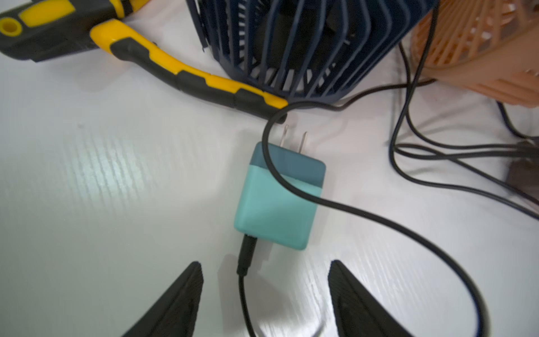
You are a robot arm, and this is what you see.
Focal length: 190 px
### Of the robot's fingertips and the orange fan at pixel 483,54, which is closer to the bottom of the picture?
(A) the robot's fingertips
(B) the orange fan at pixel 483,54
(A)

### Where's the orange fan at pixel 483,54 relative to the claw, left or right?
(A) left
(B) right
(B)

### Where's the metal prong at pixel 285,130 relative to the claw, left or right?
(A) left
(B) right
(B)

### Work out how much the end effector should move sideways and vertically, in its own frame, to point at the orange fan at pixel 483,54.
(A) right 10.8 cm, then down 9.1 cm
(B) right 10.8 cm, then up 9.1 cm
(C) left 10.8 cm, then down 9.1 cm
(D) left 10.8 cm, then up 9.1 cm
(B)

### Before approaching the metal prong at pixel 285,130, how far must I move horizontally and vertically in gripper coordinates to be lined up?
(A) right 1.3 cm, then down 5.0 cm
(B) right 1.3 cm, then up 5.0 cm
(B)

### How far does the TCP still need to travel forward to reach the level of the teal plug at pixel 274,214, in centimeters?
1.0 cm

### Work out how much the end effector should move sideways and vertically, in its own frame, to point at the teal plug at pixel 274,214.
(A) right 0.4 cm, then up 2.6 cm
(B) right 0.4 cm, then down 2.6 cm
(A)

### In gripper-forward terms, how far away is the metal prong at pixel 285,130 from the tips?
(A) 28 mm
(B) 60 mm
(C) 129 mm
(B)

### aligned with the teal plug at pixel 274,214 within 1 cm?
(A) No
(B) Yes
(A)

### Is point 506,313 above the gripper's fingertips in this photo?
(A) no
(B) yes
(A)

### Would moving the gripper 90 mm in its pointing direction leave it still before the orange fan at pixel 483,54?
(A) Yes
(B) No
(B)

